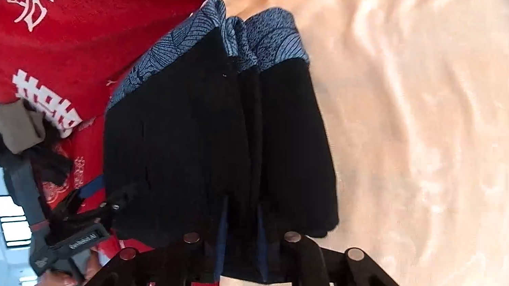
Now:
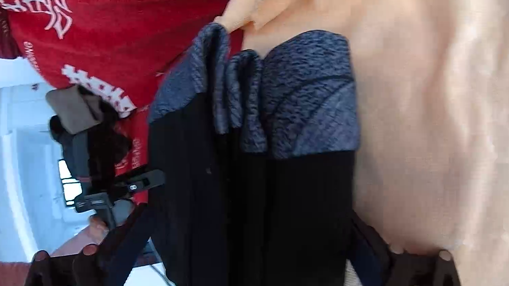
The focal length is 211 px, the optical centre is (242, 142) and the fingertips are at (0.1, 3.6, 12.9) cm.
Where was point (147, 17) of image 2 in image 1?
[130, 10]
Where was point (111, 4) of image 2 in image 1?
out of view
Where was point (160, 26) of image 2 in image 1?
[139, 20]
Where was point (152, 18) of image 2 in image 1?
[135, 11]
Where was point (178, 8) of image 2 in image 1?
[159, 4]
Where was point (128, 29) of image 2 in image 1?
[108, 20]
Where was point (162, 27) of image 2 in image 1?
[141, 21]
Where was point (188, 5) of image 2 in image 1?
[169, 3]
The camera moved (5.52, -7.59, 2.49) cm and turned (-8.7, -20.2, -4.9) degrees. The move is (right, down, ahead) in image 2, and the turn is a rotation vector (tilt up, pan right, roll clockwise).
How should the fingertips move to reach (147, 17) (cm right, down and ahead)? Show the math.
In image 1: (130, 10)
Lens distortion: too large to triangulate
Depth ≈ 20.2 cm
Right of the camera ≈ -11.4 cm
Down from the camera ≈ -15.1 cm
From the fingertips = (right, down, depth) - fingertips = (-11.4, -15.1, 20.2) - (0.1, 3.6, 12.9) = (-11.5, -18.7, 7.3) cm
Is that point where the fingertips would close? no
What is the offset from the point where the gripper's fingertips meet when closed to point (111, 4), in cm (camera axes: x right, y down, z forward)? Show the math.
In image 1: out of view, so can't triangulate
Depth ≈ 17.4 cm
Right of the camera ≈ -15.6 cm
Down from the camera ≈ -16.6 cm
From the fingertips = (right, down, depth) - fingertips = (-15.6, -16.6, 17.4) - (0.1, 3.6, 12.9) = (-15.7, -20.2, 4.5) cm
Is that point where the fingertips would close? no
